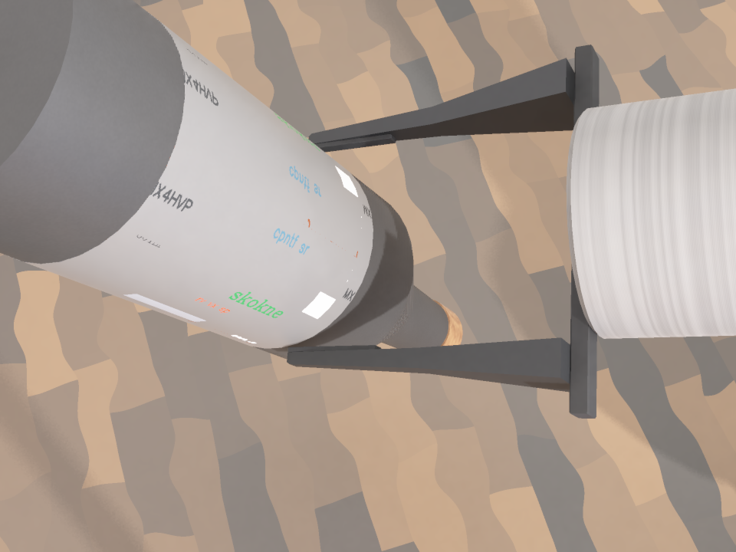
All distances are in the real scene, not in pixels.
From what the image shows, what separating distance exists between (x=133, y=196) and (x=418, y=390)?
359mm

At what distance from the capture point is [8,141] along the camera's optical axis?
0.662 feet

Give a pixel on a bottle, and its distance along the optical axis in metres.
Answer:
[190,190], 0.244 metres

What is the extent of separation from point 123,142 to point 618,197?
0.435 feet

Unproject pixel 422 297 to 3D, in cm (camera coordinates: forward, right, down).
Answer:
(42.8, 2.5, 1.0)

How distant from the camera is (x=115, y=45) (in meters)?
0.215

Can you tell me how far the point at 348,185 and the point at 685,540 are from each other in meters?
0.324

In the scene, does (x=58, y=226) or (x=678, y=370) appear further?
(x=678, y=370)

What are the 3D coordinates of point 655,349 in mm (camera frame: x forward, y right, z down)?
(580, 179, 46)

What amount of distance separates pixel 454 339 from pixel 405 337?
0.045 metres

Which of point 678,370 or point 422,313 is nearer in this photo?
point 422,313

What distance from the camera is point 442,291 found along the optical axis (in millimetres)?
602

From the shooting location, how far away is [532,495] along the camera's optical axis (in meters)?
0.534

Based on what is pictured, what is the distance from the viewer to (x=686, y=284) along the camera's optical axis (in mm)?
255

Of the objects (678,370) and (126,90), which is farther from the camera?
(678,370)

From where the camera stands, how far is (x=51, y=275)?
0.608 metres

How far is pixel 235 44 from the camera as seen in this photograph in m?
0.712

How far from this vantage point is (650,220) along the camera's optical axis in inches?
9.97
